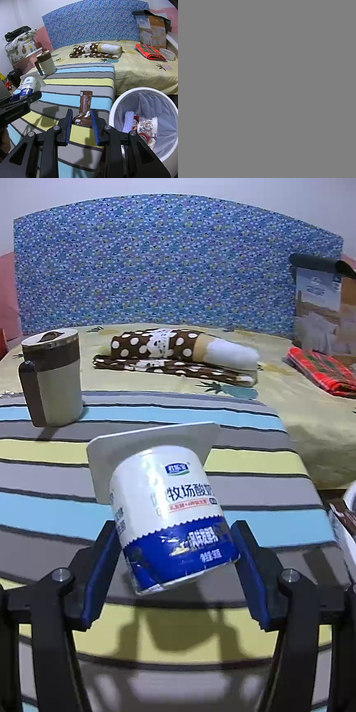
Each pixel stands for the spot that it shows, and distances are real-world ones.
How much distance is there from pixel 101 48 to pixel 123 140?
73.5cm

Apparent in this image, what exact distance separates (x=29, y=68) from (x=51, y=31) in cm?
83.8

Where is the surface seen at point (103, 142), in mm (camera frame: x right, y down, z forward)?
(13, 47, 63)

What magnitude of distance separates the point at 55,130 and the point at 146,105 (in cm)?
32.1

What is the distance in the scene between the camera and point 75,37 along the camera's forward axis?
4.179 ft

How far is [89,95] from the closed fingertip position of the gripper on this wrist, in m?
0.036

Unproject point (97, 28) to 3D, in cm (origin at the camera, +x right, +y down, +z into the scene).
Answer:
(16.6, -98.3, 111.1)

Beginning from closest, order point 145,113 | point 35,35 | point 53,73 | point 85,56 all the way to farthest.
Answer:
point 145,113, point 53,73, point 85,56, point 35,35

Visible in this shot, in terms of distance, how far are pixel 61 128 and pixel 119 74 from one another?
20.52 inches

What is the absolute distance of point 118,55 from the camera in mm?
657

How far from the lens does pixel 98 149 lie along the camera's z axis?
14.6cm

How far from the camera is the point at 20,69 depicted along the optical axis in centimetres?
96.5

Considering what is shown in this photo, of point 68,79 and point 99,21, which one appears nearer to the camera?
point 68,79

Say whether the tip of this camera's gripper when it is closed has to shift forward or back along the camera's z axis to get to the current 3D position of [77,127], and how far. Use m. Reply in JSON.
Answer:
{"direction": "forward", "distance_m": 0.068}

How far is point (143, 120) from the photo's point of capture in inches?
10.50

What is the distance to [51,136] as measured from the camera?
0.060 m

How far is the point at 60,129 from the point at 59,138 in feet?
0.034

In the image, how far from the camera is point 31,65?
1.019 metres

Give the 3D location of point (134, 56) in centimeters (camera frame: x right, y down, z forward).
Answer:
(41.9, -29.5, 65.4)

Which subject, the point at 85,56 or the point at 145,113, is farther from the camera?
the point at 85,56

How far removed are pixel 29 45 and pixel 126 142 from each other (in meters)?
1.420

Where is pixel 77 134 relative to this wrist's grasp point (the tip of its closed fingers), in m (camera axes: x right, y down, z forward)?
(-0.014, 0.070, 0.051)

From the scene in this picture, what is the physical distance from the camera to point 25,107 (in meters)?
0.102

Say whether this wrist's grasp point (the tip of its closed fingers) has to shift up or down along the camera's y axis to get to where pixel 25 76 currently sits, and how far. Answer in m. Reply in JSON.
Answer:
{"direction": "up", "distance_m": 0.073}

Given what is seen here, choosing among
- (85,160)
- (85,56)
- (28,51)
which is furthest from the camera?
(28,51)

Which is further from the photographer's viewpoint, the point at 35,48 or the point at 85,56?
the point at 35,48

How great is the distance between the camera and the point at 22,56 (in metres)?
0.876
